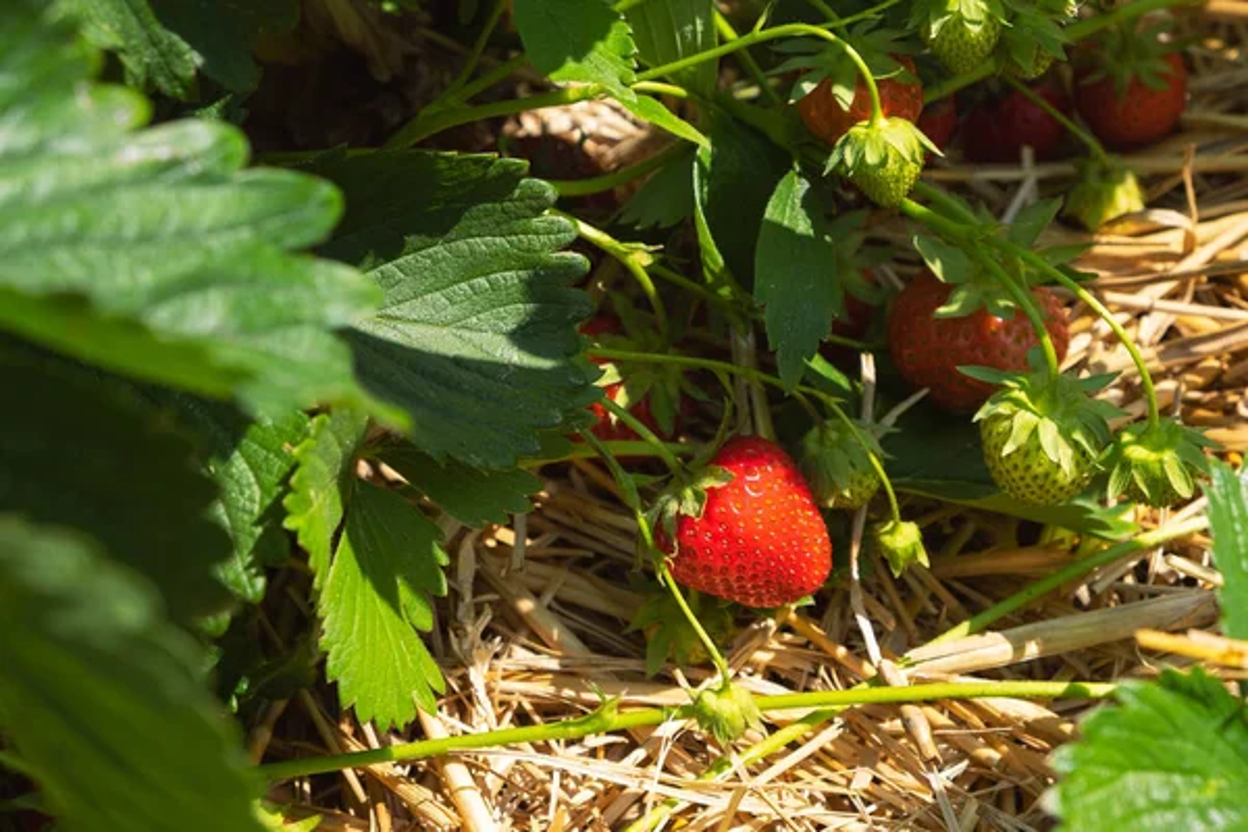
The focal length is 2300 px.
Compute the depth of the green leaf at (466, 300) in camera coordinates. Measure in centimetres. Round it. 42
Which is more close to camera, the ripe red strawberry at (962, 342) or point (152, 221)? point (152, 221)
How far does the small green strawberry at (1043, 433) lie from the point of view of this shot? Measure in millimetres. 429
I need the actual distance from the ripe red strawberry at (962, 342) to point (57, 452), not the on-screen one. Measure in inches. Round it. 8
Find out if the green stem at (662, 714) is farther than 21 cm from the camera yep
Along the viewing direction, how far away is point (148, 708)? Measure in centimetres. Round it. 28
